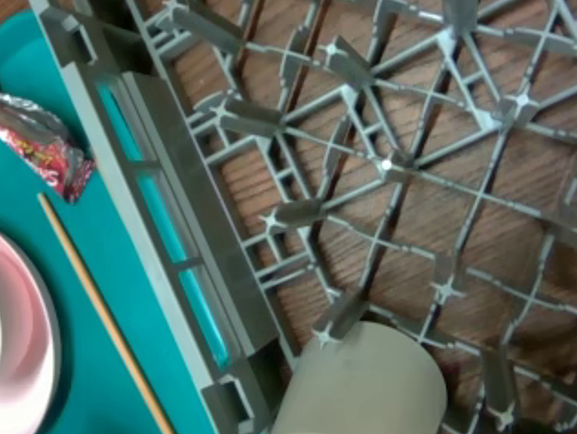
What's the distance between the spot at (x=475, y=99) and the spot at (x=423, y=267)?
a: 0.013 m
b: 0.024 m
c: 0.046 m
d: 0.088 m
-> d
For this image, determine the depth of the spot at (x=208, y=166).
a: 0.096 m
b: 0.180 m
c: 0.340 m
-> c
Given the spot at (x=170, y=86) and the spot at (x=295, y=427), return the one closer to the camera.
a: the spot at (x=295, y=427)
b: the spot at (x=170, y=86)
-> a
Need depth of the spot at (x=423, y=267) from the camera.
a: 0.615 m
b: 0.321 m
-> b
Give the depth of the spot at (x=475, y=99) relative to the camera.
a: 0.546 m
b: 0.306 m
c: 0.096 m
d: 0.171 m
-> b
